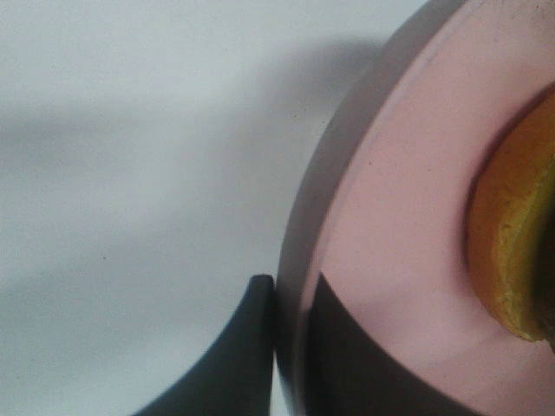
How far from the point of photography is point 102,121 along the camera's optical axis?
0.184 meters

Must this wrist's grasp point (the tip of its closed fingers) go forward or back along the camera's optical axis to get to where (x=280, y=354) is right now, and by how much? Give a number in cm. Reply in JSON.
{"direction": "back", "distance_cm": 2.2}

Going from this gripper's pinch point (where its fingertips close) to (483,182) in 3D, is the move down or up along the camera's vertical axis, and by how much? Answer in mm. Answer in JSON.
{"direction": "up", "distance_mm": 34}

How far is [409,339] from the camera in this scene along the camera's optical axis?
13.9 cm

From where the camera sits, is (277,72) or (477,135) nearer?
(477,135)

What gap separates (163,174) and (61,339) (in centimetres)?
9.1

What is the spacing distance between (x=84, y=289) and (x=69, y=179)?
0.178 ft

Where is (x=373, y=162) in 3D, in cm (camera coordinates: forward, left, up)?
(11.5, -2.5, 0.8)

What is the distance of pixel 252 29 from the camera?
0.204 m

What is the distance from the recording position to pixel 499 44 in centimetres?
11.4

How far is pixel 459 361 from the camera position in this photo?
0.488ft

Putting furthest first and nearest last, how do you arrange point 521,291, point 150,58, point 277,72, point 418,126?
point 277,72
point 150,58
point 521,291
point 418,126

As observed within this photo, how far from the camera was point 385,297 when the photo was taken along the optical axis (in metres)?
0.131

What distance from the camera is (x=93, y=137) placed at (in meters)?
0.184

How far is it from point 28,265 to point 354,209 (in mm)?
147

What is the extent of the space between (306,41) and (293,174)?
0.234ft

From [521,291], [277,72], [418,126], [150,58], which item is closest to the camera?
[418,126]

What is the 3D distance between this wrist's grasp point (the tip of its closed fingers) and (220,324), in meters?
0.148

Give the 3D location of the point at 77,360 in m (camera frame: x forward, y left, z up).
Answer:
(0.214, 0.098, -0.082)

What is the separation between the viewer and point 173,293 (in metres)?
0.231

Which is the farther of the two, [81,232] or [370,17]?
[370,17]

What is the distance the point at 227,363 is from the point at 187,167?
0.147 metres

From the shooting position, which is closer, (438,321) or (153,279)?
(438,321)

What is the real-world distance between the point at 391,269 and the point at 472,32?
0.068 metres

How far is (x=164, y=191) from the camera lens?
20.8cm

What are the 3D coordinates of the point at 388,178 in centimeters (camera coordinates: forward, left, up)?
(11.9, -3.0, 0.4)

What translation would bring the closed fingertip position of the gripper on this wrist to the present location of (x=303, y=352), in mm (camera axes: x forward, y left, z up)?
(-32, -5, -1)
